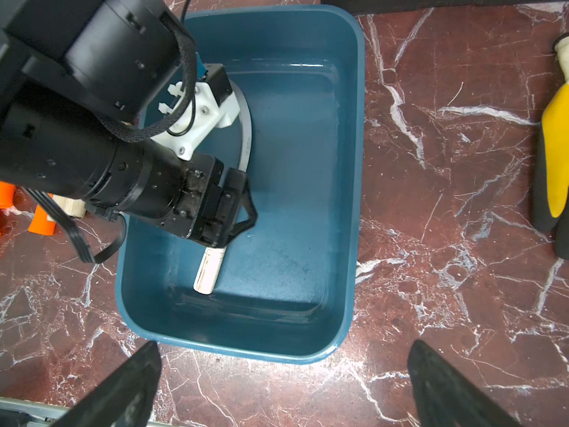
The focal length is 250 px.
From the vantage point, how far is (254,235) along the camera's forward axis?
1.058 ft

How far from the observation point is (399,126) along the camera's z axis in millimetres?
321

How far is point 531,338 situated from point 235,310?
33.2 centimetres

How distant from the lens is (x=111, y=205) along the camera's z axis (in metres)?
0.169

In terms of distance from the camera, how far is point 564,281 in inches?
10.86

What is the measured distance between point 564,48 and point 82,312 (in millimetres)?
681

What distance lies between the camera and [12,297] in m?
0.362

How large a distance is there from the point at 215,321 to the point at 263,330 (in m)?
0.060

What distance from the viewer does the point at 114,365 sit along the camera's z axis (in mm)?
329

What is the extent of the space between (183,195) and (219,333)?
151mm

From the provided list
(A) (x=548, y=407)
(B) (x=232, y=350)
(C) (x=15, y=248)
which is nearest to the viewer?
(B) (x=232, y=350)

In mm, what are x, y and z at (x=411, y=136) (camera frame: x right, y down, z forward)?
(161, -92, 318)

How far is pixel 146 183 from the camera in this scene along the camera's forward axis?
17.5 centimetres

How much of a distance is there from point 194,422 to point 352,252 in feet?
0.913

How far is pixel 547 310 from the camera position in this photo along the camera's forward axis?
274 millimetres

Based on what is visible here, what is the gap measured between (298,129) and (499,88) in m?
0.254

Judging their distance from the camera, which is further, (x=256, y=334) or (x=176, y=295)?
(x=176, y=295)

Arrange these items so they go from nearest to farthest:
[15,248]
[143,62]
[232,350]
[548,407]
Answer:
1. [143,62]
2. [232,350]
3. [548,407]
4. [15,248]

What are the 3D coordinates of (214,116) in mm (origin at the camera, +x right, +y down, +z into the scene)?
(-65, -83, 228)

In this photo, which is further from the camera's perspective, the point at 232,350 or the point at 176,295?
the point at 176,295

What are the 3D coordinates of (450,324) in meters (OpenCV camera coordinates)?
(0.188, 0.117, 0.285)

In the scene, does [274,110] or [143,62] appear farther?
[274,110]

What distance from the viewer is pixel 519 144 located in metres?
0.300
